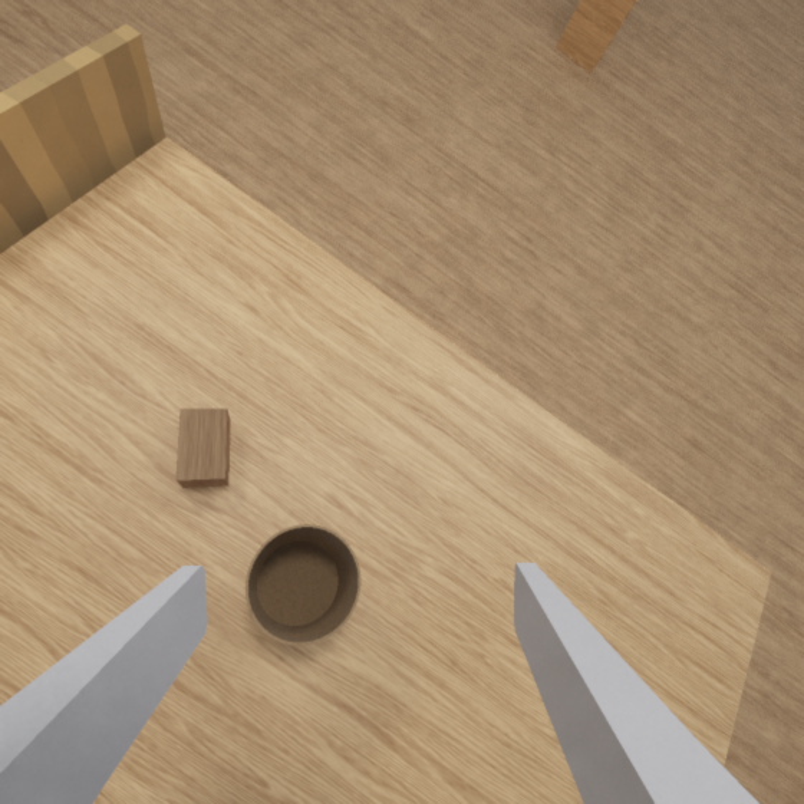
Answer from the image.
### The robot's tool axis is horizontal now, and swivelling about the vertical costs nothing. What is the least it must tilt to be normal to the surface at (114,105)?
Approx. 0 degrees

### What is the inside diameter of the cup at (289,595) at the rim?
Approx. 9.1 centimeters

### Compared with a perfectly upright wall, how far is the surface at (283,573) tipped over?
Approx. 90 degrees

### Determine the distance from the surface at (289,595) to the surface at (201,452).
Approx. 17.2 centimeters

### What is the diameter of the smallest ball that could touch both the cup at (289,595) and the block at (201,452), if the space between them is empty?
Approx. 8.1 centimeters

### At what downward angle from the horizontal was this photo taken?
Approx. 66 degrees

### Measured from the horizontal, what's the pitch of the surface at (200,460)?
Approx. 0 degrees

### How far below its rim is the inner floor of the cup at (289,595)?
Approx. 11.5 centimeters

